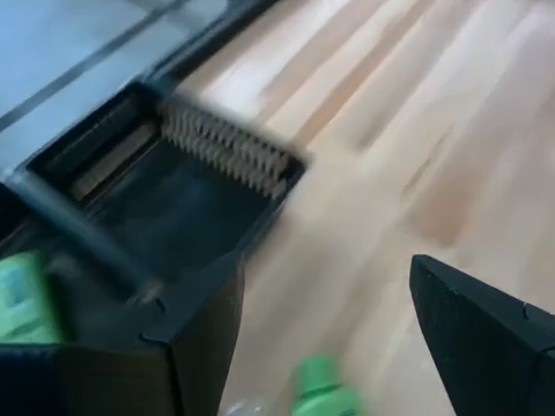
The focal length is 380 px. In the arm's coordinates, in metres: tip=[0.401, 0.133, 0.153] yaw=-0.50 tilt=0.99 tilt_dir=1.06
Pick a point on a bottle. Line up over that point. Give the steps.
Bottle: pixel (326, 399)
Going straight down, the gripper lands at: (313, 374)
Error right in the picture ≈ 0.006 m
Error up in the picture ≈ -0.013 m
Picture right, in the arm's axes = (cos(yaw), sin(yaw)) = (cos(-0.50), sin(-0.50)) = (0.878, -0.479)
Picture up, in the arm's axes = (-sin(yaw), cos(yaw)) = (0.479, 0.878)
Move = error right × picture right + error up × picture up = 0.006 × (0.878, -0.479) + (-0.013) × (0.479, 0.878) = (-0.001, -0.014) m
Target = tip + move = (0.401, 0.133) + (-0.001, -0.014) = (0.400, 0.119) m
Distance to move = √((-0.001)² + (-0.014)²) = 0.014 m
Lined up to begin with (within 0.02 m)? 0.014 < 0.02, so yes
